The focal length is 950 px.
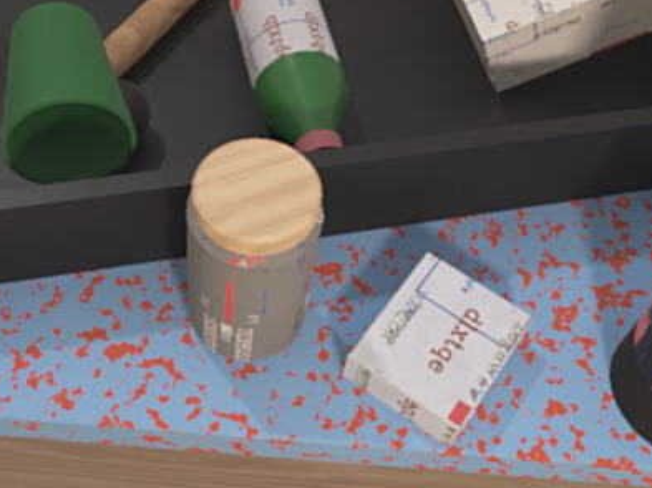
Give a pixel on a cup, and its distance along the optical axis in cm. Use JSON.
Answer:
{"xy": [63, 73], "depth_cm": 52.1}

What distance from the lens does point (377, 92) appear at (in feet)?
2.210

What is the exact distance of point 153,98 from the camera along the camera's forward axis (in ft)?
2.126

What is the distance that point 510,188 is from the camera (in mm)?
609

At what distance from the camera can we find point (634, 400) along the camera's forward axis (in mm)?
544

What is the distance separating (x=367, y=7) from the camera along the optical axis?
0.720 meters

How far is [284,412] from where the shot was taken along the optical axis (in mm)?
537

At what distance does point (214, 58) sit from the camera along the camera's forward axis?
26.56 inches
